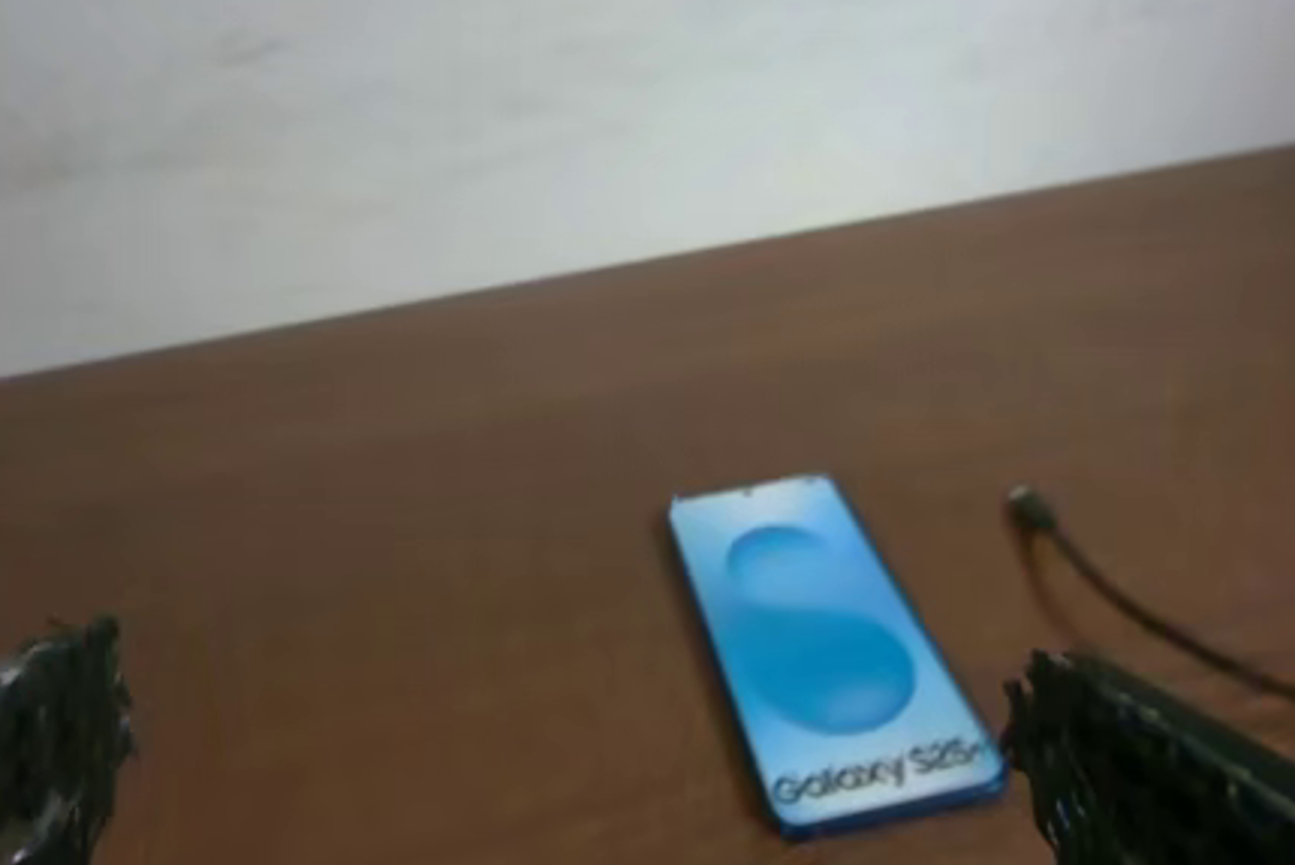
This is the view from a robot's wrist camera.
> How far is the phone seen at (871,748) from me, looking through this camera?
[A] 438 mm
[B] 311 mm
B
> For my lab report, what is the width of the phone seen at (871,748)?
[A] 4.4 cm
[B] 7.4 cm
B
